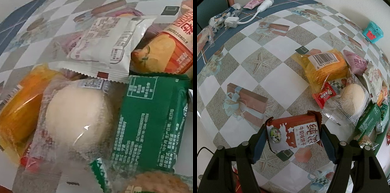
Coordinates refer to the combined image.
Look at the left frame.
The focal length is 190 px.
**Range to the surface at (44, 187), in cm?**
It's roughly 16.7 centimeters from the lens.

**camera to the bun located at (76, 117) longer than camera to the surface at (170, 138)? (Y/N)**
Y

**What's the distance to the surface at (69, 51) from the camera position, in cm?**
21.5 centimeters from the camera.

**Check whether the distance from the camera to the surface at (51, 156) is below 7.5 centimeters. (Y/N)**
N

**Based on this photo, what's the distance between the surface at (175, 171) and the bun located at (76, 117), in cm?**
My estimate is 8.2 centimeters.

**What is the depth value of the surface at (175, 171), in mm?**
Somewhere near 120 millimeters.

